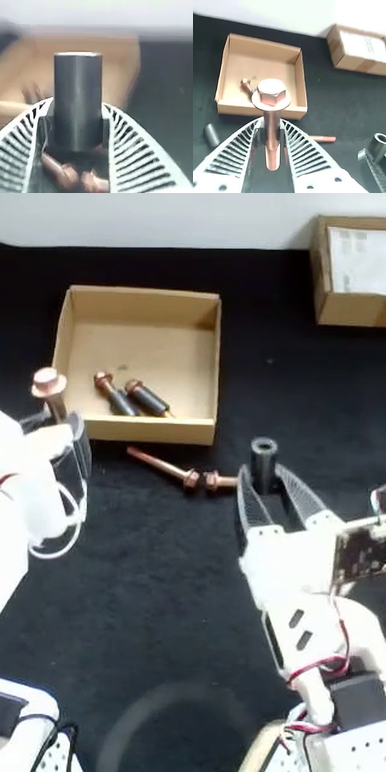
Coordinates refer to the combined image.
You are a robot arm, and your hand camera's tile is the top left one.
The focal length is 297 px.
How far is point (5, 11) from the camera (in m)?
0.563
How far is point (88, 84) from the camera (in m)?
0.109
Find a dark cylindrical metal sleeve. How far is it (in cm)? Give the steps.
Position in the image: (77, 82)
Edges: (77, 51), (78, 152)
Span in pixels = √((78 − 77)² + (152 − 51)²) = 101 px
Actual span ≈ 3.7 cm
Depth = focal length × actual span / span in pixels = 297 × 3.7 / 101 = 10.9 cm
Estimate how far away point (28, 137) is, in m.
0.104
